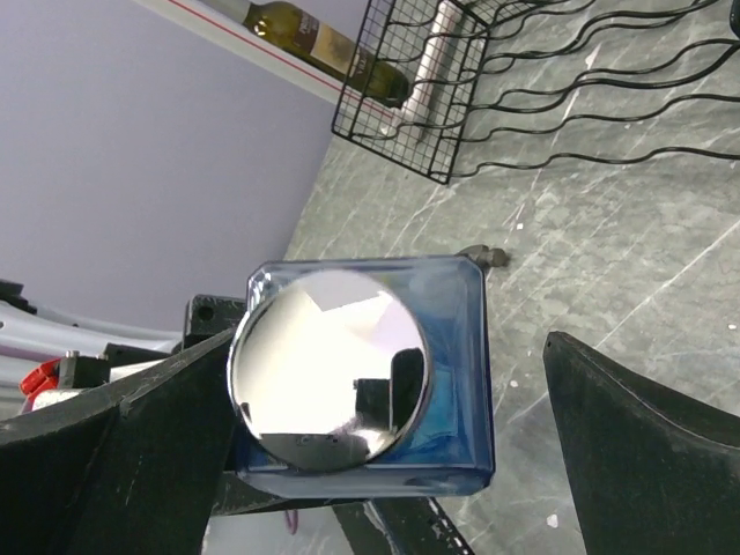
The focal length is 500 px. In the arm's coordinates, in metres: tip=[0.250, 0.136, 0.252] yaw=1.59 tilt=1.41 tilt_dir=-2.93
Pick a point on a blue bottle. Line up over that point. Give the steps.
Blue bottle: pixel (438, 465)
Going straight down, the gripper lands at: (735, 424)
Error right in the image ≈ 0.027 m (measured in the arm's xy plane; from this camera angle, the point appears left of the landing spot)
Error up in the image ≈ -0.038 m
Image right, in the arm's axes = (cos(yaw), sin(yaw)) = (cos(1.59), sin(1.59)) = (-0.019, 1.000)
Image up, in the arm's axes = (-sin(yaw), cos(yaw)) = (-1.000, -0.019)
Move = error right × image right + error up × image up = 0.027 × (-0.019, 1.000) + (-0.038) × (-1.000, -0.019) = (0.037, 0.028) m
Goal = tip + move = (0.250, 0.136) + (0.037, 0.028) = (0.287, 0.164) m
Length of the move = √(0.037² + 0.028²) = 0.046 m
Lined up before the move (within 0.02 m)? 0.046 ≥ 0.02, so no
